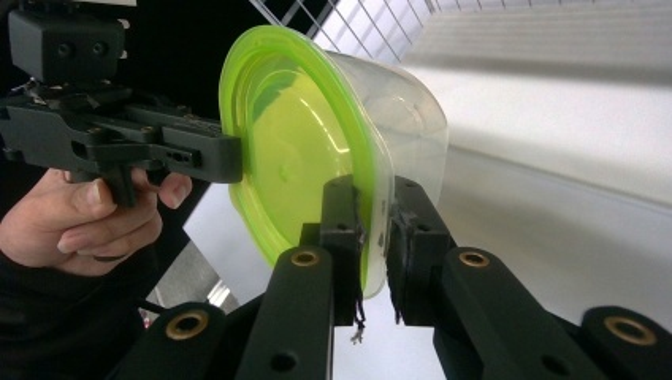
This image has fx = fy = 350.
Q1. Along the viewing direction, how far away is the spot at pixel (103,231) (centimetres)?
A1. approximately 21.8 centimetres

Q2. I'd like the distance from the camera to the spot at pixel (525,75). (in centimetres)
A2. approximately 28.9 centimetres

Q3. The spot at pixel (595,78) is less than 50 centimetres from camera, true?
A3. yes

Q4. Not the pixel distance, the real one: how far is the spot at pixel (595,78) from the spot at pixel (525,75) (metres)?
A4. approximately 0.050 metres

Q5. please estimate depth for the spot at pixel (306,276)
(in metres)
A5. approximately 0.065 metres

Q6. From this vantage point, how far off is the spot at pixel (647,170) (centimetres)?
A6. approximately 21.1 centimetres

